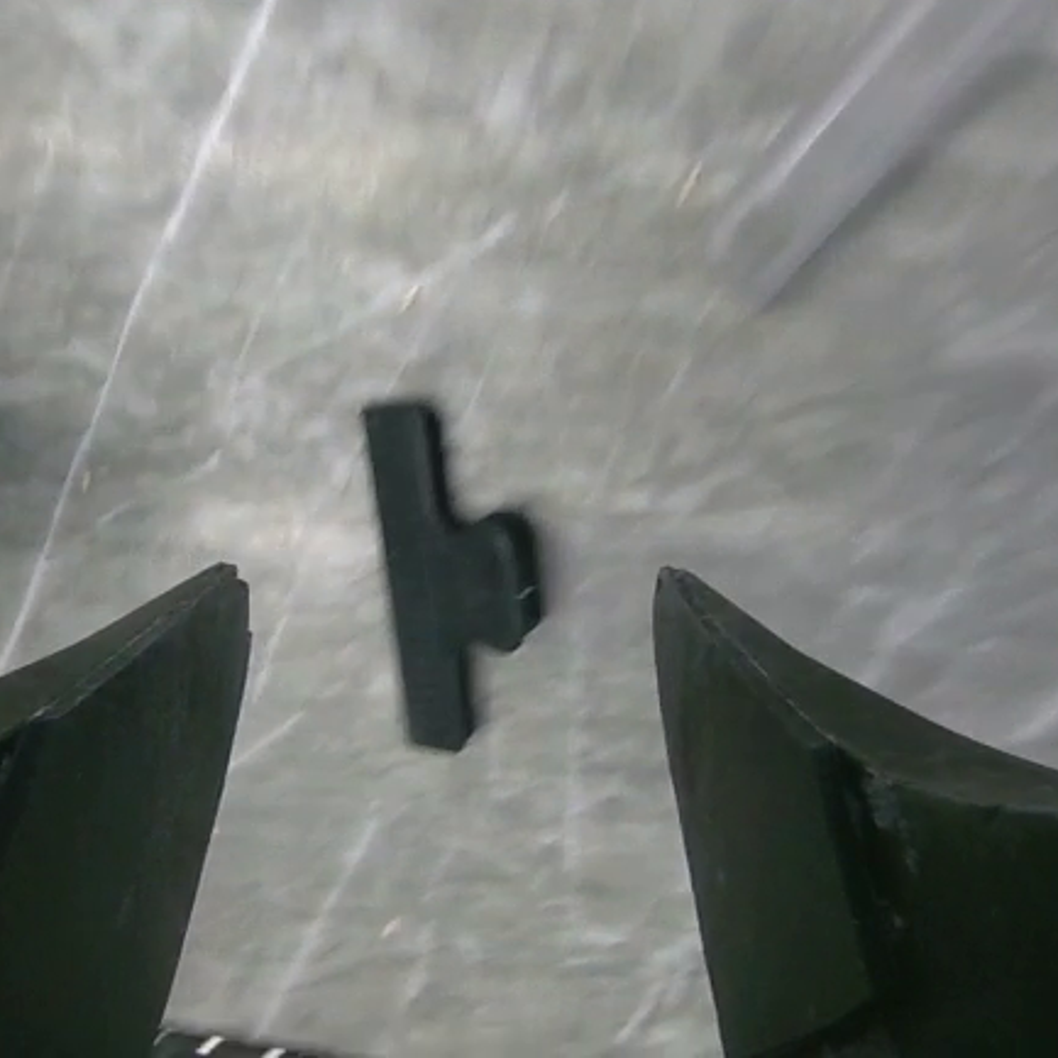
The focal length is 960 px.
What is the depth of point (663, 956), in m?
0.287
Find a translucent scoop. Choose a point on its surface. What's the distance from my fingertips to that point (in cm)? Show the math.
Where the fingertips would meet: pixel (447, 585), depth ~ 14.9 cm
Translucent scoop: pixel (934, 45), depth ~ 23.3 cm
Forward = object depth - fingertip depth = 23.3 - 14.9 = 8.4 cm
Right of the fingertips ~ 11.6 cm
Down from the fingertips ~ -12.2 cm
Distance = sqrt(forward**2 + right**2 + down**2) = sqrt(8.4**2 + 11.6**2 + (-12.2)**2) = 18.8 cm
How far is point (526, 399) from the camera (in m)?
0.262
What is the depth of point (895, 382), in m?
0.249
